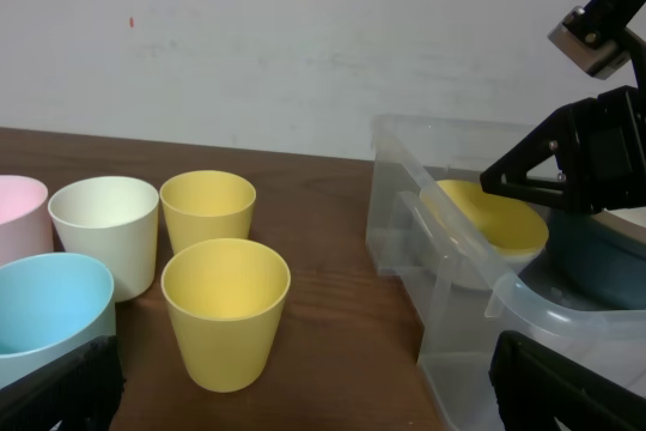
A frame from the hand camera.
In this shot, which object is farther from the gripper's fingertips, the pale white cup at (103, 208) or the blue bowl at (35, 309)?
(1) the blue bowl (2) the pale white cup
(2)
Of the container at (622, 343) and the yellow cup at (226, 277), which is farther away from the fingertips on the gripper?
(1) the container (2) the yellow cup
(2)
